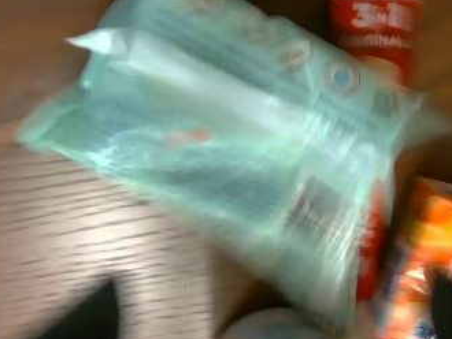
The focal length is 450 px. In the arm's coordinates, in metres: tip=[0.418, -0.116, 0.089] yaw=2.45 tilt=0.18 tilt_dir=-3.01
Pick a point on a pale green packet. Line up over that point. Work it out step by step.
Pale green packet: at (229, 159)
Where the gripper would land: (243, 186)
Gap right in the image ≈ -0.005 m
Gap up in the image ≈ 0.010 m
Image right, in the arm's axes = (cos(yaw), sin(yaw)) = (cos(2.45), sin(2.45)) = (-0.770, 0.638)
Image up, in the arm's axes = (-sin(yaw), cos(yaw)) = (-0.638, -0.770)
Move = gap right × image right + gap up × image up = -0.005 × (-0.770, 0.638) + 0.010 × (-0.638, -0.770) = (-0.003, -0.011) m
Target = tip + move = (0.418, -0.116) + (-0.003, -0.011) = (0.415, -0.127) m
Length of the move = √((-0.003)² + (-0.011)²) = 0.011 m
Lined up to begin with (within 0.02 m)? 0.011 < 0.02, so yes
